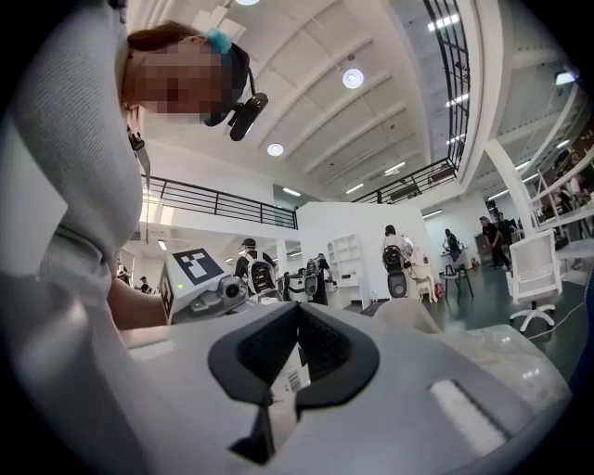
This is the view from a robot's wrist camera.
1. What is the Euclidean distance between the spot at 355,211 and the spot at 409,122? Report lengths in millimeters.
~5023 mm
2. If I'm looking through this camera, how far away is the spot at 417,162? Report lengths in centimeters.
~557.4 cm
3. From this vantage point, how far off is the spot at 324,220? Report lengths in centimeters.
~442.3 cm
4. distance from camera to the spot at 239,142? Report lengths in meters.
~4.655 m
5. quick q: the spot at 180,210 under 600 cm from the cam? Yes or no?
Yes
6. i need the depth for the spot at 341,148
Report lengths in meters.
~5.546 m
